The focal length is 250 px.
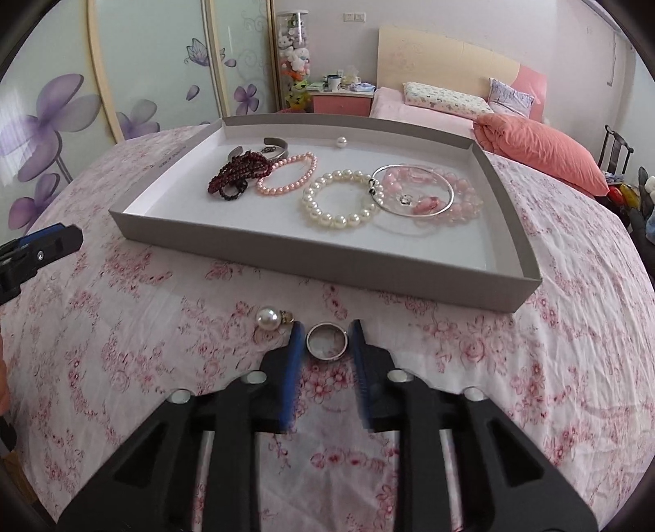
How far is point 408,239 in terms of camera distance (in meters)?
0.169

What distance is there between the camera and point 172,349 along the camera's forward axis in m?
0.120

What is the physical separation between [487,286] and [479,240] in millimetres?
69

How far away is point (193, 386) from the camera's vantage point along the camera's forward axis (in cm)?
10.7

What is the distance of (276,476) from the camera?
0.081 meters

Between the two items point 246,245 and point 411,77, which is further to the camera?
point 411,77

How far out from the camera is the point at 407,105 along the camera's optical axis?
1327 mm

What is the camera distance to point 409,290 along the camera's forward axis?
0.434 feet

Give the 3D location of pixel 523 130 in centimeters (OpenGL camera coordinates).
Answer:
(83.7, 57.7, -71.0)

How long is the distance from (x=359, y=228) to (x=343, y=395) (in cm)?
11.1

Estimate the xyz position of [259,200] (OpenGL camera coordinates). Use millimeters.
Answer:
(-56, 54, -200)

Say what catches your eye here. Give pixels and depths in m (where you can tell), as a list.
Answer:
- bedspread [532,368]: 0.103 m
- silver ring [326,341]
- grey tray [311,250]: 0.126 m

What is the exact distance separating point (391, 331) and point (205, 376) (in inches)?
3.97

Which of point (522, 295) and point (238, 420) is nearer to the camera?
point (238, 420)

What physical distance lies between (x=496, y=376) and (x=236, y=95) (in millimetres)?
1871

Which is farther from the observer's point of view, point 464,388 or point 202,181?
point 202,181

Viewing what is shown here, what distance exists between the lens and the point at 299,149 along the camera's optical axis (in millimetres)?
256

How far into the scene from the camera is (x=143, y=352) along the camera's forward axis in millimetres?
117
